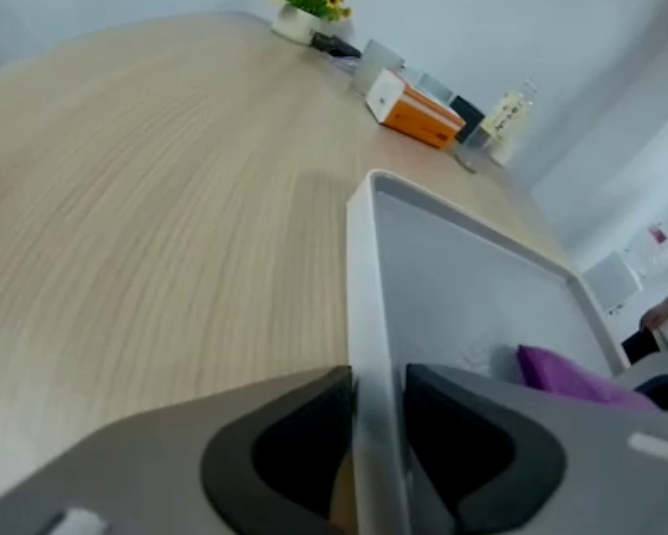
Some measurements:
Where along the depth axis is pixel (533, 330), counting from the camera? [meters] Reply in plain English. Roughly 0.171 m from the viewpoint.
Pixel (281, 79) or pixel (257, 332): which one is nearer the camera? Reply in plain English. Pixel (257, 332) is closer.
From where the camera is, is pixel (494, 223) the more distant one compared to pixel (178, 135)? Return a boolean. True
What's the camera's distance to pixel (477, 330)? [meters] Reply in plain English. Approximately 0.146 m.
